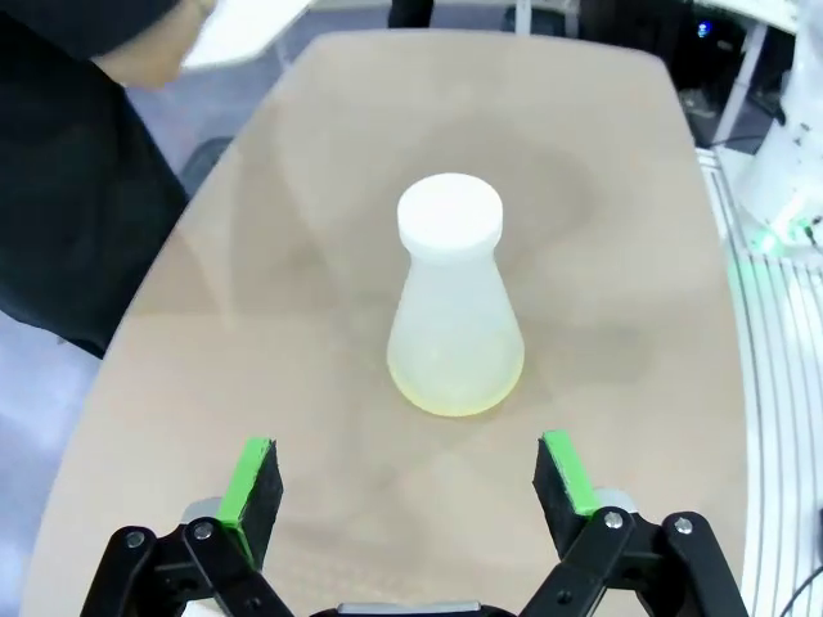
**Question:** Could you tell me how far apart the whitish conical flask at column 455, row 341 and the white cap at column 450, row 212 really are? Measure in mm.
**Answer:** around 81 mm

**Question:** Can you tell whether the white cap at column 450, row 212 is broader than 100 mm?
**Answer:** nope

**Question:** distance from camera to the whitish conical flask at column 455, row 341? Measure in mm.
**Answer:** around 269 mm

